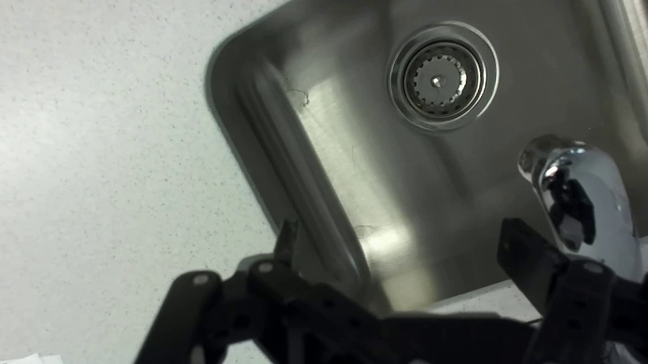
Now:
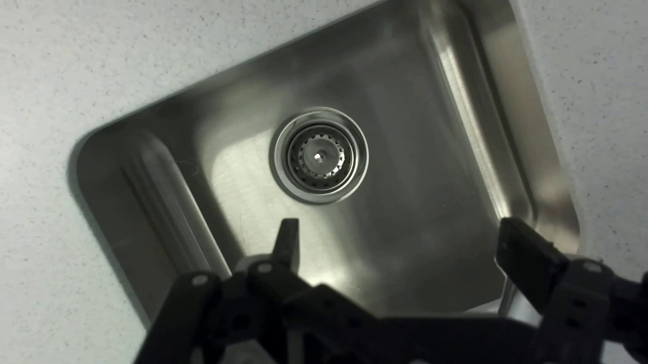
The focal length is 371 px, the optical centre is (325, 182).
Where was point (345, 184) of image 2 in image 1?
[470, 108]
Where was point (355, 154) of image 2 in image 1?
[482, 74]
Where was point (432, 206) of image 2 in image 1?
[575, 130]
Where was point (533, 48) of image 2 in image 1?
out of view
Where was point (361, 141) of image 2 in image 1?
[490, 57]
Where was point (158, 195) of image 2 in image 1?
[272, 126]
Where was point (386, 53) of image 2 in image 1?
out of view
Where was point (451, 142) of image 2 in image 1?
[606, 51]
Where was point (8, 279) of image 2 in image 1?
[150, 200]
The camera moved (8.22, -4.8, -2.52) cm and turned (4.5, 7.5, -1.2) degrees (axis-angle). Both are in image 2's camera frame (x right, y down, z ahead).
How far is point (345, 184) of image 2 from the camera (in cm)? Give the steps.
In image 1: (470, 108)
Lens distortion: small
Corrected for the turn = (470, 108) rotated by (-4.5, -7.5, 1.2) degrees = (416, 143)
Parallax in x = 416 - 345 = 71 px
Pixels from centre = 416 - 325 = 91 px
Depth = (focal length * move right - pixels from centre * move ahead) / parallax = (371 * 8.22 - 91 * (-2.52)) / 71 = (3049.62 - (-229.32)) / 71 = 3278.94 / 71 = 46.2 cm
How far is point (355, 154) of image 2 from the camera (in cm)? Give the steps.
In image 1: (482, 74)
Lens distortion: small
Corrected for the turn = (482, 74) rotated by (-4.5, -7.5, 1.2) degrees = (427, 112)
Parallax in x = 427 - 355 = 72 px
Pixels from centre = 427 - 325 = 102 px
Depth = (focal length * move right - pixels from centre * move ahead) / parallax = (371 * 8.22 - 102 * (-2.52)) / 72 = (3049.62 - (-257.04)) / 72 = 3306.66 / 72 = 45.9 cm
